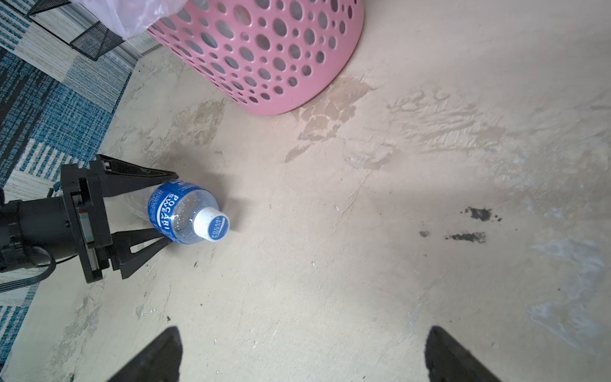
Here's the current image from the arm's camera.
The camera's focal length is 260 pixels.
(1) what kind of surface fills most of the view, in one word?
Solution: floor
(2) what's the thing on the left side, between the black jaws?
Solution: it's a clear plastic bottle with a blue label and a white cap.
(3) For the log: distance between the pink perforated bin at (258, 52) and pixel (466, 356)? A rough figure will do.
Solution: approx 24 cm
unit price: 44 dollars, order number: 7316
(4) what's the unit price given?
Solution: the unit price is 44 dollars.
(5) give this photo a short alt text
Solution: robot gripper holding a bottle near a pink basket
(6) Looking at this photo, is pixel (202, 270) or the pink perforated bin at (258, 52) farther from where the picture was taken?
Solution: The more distant is pixel (202, 270).
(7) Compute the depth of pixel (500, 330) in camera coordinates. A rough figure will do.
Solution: Approximately 16 cm.
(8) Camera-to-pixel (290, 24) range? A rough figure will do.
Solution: Roughly 22 cm.
